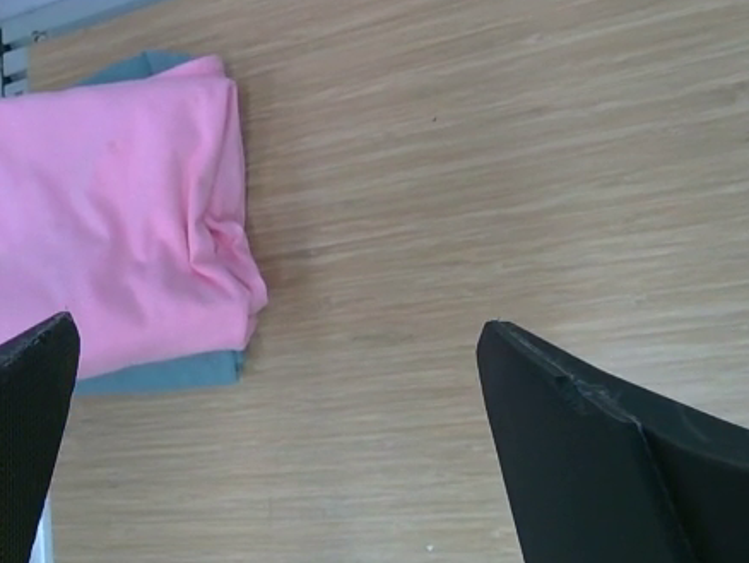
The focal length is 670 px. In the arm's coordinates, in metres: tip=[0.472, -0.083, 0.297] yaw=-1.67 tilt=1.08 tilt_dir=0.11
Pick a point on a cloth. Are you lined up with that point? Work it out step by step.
Cloth: pixel (33, 204)
Going straight down, the gripper lands at: (455, 352)
Offset right in the image ≈ -0.242 m
Offset up in the image ≈ 0.092 m
Image right, in the arm's axes = (cos(yaw), sin(yaw)) = (cos(-1.67), sin(-1.67)) = (-0.099, -0.995)
Image up, in the arm's axes = (-sin(yaw), cos(yaw)) = (0.995, -0.099)
Move = offset right × image right + offset up × image up = -0.242 × (-0.099, -0.995) + 0.092 × (0.995, -0.099) = (0.115, 0.232) m
Goal = tip + move = (0.472, -0.083) + (0.115, 0.232) = (0.587, 0.149) m
Distance to move = √(0.115² + 0.232²) = 0.259 m
Lined up (within 0.02 m)? 0.259 ≥ 0.02, so no
